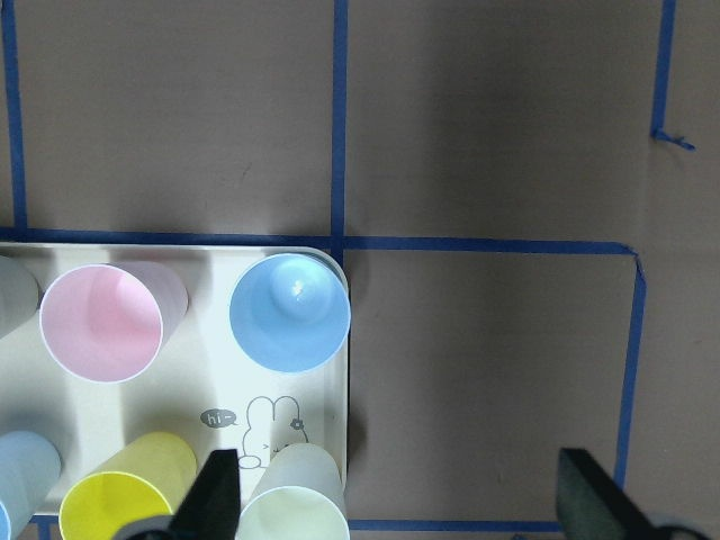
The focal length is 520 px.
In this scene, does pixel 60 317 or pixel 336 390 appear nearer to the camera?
pixel 60 317

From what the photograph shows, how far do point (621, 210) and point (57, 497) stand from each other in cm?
50.3

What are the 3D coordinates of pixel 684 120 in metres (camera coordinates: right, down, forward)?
(0.241, -0.114, 0.390)

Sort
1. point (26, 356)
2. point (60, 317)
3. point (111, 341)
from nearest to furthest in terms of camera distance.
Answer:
point (60, 317)
point (111, 341)
point (26, 356)

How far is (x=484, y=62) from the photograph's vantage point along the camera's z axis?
14.98 inches

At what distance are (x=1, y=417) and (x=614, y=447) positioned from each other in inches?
19.57

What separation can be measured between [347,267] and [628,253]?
21.9 cm

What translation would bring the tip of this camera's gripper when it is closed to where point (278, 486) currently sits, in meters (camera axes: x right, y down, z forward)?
(-0.068, 0.084, 0.184)

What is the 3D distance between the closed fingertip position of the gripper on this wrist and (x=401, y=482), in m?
0.30

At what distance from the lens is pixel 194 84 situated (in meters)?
0.38

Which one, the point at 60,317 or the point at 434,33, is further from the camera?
the point at 434,33

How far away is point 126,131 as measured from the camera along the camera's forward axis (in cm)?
38.3

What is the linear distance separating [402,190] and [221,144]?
5.46 inches

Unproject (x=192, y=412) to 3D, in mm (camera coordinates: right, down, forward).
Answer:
(-136, 112, 417)

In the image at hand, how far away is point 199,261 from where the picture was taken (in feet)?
1.30

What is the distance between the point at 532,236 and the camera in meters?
0.40

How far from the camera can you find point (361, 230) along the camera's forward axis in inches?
15.71

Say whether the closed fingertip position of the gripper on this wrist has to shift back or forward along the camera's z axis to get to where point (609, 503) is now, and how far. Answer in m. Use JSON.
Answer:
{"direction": "back", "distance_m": 0.044}

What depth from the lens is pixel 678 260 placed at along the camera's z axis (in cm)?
40.7

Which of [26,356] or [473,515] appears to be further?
[473,515]

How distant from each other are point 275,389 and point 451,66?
281mm

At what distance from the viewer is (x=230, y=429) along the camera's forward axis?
0.42 m

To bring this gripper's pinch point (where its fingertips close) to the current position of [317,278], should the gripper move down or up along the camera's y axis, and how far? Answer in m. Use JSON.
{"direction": "up", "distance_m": 0.053}

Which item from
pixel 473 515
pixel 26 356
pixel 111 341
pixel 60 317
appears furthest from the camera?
pixel 473 515

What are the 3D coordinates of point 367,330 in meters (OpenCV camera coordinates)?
(0.004, 0.046, 0.412)

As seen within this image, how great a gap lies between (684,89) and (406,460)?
0.36m

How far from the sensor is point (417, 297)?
1.339ft
